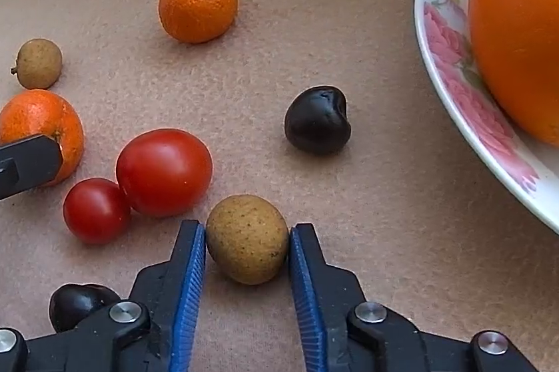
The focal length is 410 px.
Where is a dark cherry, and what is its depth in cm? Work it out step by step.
Position in the image: (314, 123)
Endpoints: (309, 89), (323, 155)
Apparent span = sqrt((323 - 309)**2 + (155 - 89)**2) = 67 px
Real span ~ 2.3 cm
Depth = focal length * real span / apparent span = 410 * 2.3 / 67 = 14.1 cm
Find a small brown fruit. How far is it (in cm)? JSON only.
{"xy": [37, 69], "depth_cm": 19.8}
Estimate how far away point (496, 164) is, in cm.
9.2
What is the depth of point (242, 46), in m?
0.184
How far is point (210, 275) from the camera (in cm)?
12.7
